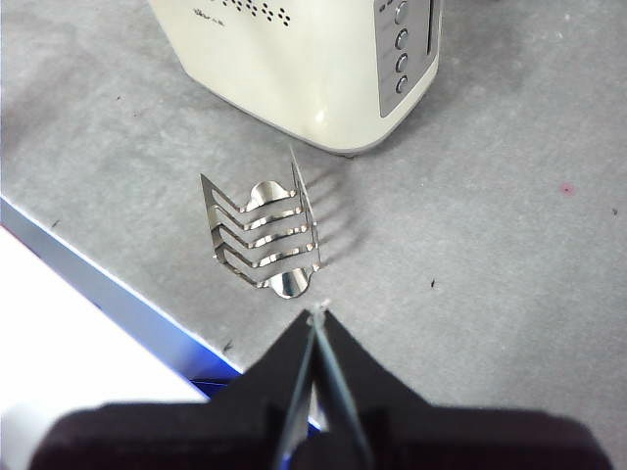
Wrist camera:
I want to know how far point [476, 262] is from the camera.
Roughly 33.6 cm.

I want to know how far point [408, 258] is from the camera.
Roughly 34.7 cm.

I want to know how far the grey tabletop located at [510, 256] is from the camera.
Roughly 33.4 cm.

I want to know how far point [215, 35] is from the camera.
Roughly 34.6 cm.

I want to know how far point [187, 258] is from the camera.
Roughly 37.7 cm.

